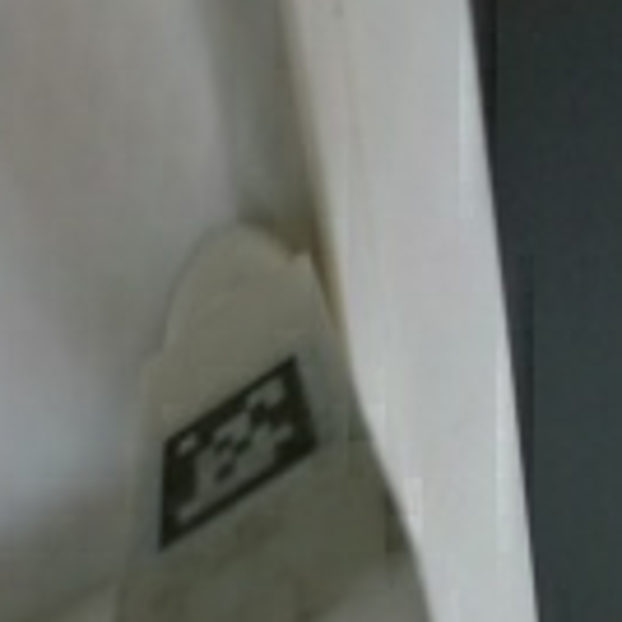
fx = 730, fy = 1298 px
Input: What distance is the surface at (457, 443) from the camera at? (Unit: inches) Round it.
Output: 5 inches or so.
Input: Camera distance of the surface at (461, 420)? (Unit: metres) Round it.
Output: It's about 0.14 metres away.
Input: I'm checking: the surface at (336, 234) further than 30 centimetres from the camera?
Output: No.
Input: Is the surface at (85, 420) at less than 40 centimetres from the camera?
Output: Yes.
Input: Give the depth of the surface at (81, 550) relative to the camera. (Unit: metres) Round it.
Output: Maybe 0.16 metres.
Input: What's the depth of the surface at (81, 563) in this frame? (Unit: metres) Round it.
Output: Close to 0.16 metres.
